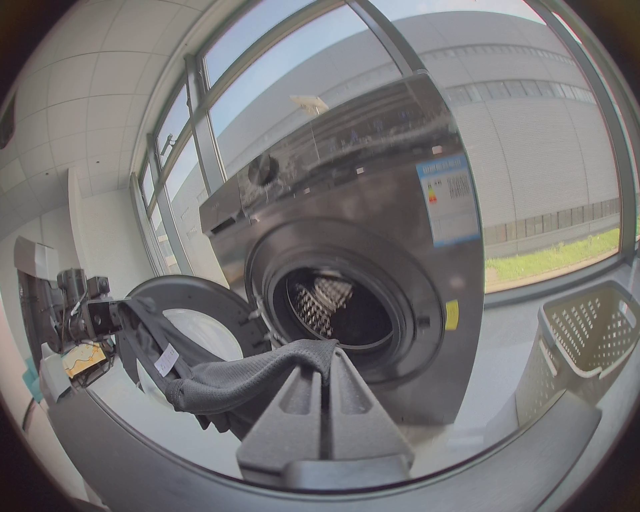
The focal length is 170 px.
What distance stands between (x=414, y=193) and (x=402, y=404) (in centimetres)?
50.6

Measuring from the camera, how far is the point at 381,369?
332 millimetres

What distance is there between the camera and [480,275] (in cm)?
18.8

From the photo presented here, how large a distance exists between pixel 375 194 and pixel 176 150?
93.52 inches

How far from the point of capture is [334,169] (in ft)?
0.742

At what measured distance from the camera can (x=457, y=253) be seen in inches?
7.72

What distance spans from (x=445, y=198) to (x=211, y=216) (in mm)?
484

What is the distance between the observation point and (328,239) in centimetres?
28.3

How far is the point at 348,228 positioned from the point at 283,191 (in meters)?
0.122

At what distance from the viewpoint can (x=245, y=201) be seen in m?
0.315

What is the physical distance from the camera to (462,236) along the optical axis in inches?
7.31

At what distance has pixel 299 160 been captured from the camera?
24.3 cm

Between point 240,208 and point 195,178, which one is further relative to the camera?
point 195,178

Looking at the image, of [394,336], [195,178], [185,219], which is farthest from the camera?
[185,219]

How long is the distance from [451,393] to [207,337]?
58.5 centimetres

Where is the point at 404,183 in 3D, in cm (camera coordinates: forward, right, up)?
(19.9, 10.7, 9.2)

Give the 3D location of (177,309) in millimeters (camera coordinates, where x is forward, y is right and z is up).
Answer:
(331, -344, -131)

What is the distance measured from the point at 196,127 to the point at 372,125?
1.662 metres

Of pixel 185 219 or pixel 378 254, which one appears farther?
pixel 185 219

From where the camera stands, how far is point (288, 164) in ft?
0.835

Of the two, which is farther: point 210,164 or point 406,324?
point 210,164

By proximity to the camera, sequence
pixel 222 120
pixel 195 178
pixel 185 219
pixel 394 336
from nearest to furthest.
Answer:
1. pixel 394 336
2. pixel 222 120
3. pixel 195 178
4. pixel 185 219

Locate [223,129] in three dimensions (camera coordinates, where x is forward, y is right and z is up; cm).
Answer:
(112.5, -80.7, 104.5)
